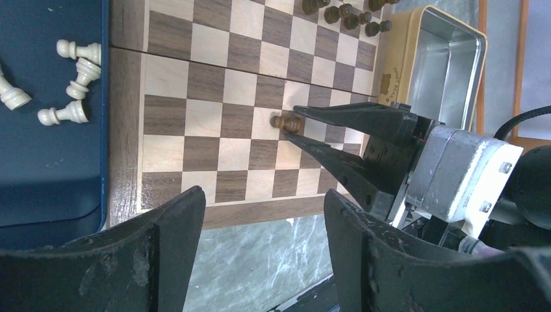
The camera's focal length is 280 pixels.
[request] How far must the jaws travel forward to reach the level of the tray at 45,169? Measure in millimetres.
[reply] 38
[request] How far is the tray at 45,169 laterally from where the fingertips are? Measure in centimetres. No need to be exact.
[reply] left 16
